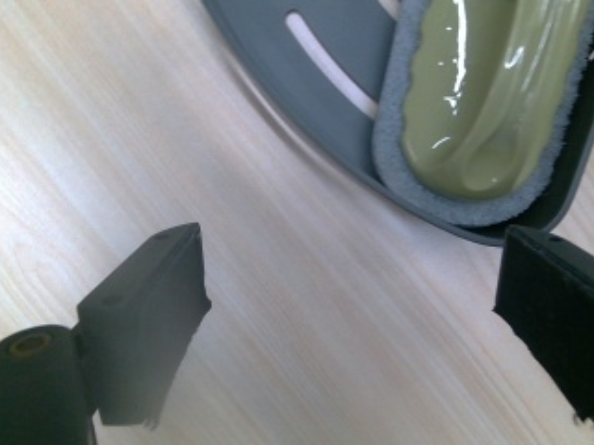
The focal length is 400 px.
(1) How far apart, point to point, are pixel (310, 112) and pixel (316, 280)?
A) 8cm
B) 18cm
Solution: A)
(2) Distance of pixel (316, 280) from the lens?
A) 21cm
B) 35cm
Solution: A)
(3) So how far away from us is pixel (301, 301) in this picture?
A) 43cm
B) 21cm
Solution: B)
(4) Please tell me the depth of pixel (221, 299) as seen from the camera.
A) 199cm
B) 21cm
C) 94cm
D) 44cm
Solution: B)
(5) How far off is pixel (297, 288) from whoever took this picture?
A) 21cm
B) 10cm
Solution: A)
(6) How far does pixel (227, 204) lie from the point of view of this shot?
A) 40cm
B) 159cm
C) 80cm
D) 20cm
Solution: D)
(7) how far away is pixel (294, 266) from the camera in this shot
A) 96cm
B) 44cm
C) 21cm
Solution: C)
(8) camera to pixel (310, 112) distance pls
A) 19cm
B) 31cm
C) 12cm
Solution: A)
